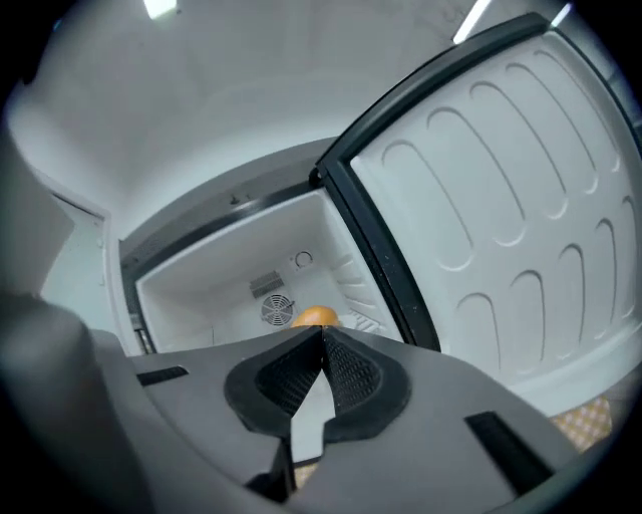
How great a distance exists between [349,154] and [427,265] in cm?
15.4

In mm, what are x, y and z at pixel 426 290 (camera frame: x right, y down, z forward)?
(114, 40, 143)

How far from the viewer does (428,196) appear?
126 millimetres

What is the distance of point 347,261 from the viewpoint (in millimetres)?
252

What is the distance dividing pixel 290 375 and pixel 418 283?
0.15 metres

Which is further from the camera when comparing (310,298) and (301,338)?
(310,298)

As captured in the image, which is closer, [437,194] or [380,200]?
[437,194]

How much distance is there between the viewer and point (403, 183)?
138mm

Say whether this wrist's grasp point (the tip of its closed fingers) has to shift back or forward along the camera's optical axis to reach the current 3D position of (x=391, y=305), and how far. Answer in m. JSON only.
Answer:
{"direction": "forward", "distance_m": 0.083}

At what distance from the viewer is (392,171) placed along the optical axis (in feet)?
0.46

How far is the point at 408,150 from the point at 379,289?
0.590 feet

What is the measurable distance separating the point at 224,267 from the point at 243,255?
0.05 metres

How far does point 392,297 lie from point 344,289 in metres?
0.19

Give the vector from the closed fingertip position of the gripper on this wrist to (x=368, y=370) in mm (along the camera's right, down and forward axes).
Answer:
(28, -2, -51)

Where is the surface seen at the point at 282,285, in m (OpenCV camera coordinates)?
(-0.108, 0.085, 0.399)

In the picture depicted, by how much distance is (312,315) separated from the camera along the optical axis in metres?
0.26

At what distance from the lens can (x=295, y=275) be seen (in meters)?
0.41

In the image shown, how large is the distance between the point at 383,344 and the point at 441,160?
0.17 meters

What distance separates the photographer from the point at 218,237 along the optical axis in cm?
19.6

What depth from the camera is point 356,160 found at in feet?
0.52

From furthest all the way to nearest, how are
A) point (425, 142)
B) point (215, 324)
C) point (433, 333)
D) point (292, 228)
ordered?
point (215, 324)
point (292, 228)
point (433, 333)
point (425, 142)

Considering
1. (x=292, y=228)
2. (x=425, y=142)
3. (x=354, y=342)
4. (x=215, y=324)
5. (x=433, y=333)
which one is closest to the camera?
(x=354, y=342)

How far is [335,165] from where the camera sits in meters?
0.17

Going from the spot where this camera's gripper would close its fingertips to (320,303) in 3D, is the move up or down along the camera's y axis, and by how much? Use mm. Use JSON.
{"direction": "down", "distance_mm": 81}

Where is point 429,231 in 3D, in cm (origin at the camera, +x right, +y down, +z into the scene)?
(10.9, -2.3, 13.3)

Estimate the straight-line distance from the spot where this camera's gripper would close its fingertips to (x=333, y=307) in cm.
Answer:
30.8

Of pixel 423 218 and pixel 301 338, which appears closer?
pixel 301 338
